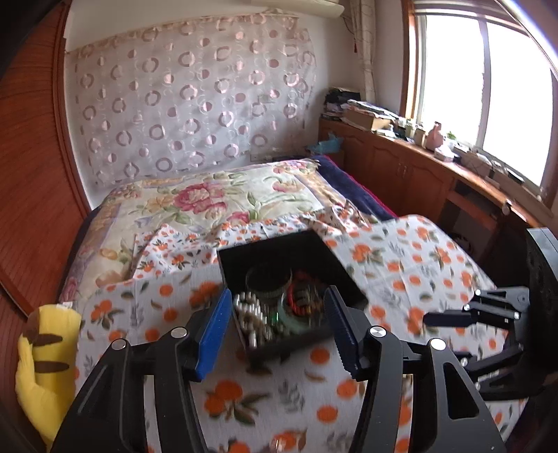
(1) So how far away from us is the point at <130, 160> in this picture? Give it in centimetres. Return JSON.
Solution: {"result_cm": 152.8}
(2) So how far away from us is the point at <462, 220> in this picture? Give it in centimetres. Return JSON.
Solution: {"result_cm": 120.8}
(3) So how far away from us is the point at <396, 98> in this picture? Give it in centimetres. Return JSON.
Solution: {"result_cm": 144.5}
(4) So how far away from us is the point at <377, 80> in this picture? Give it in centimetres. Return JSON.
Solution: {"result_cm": 152.5}
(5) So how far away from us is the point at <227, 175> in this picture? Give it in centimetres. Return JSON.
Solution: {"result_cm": 119.4}
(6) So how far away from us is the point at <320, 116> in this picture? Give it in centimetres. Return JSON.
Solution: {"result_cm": 198.0}
